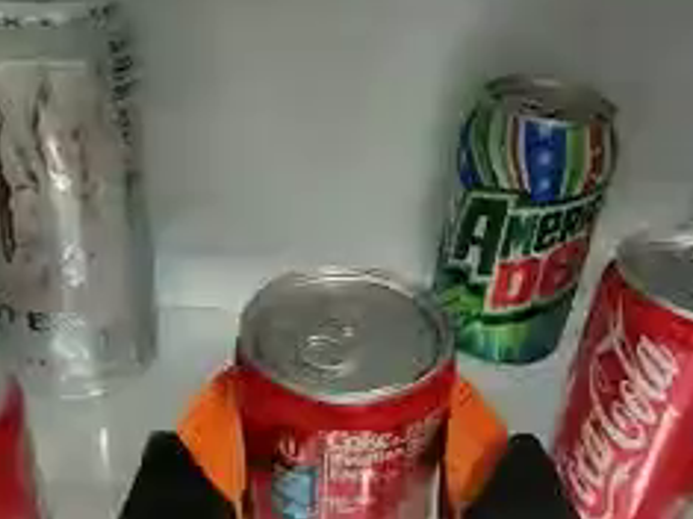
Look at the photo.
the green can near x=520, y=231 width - 5.8 centimeters
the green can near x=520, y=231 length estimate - 12.2 centimeters
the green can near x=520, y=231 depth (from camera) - 28.2 centimeters
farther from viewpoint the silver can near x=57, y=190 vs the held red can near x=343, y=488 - the silver can
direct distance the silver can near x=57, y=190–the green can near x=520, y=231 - 17.4 centimeters
